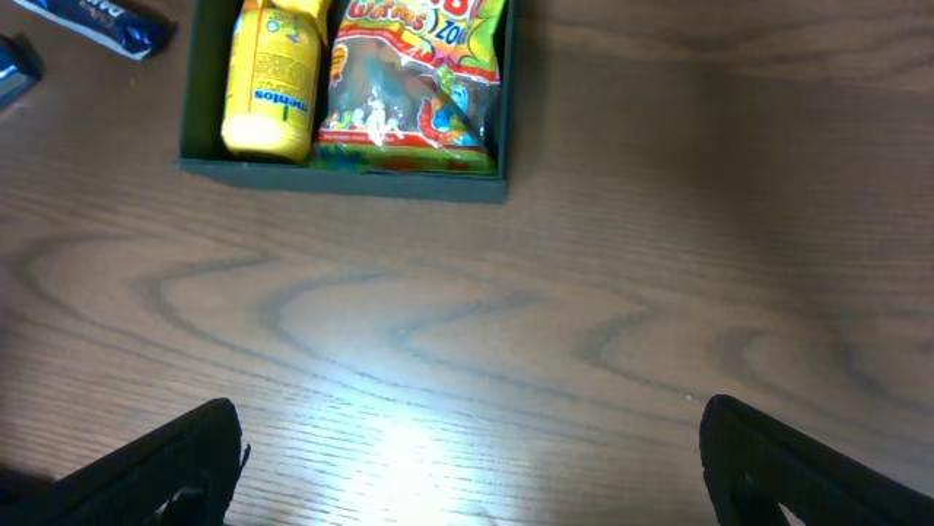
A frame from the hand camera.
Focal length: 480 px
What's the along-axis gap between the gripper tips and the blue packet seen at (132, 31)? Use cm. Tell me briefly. About 30.9 cm.
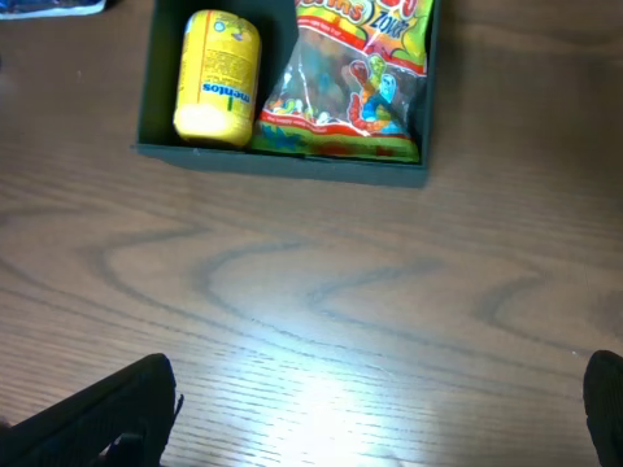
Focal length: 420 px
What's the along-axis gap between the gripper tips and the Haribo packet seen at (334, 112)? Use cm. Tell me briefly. About 24.9 cm.
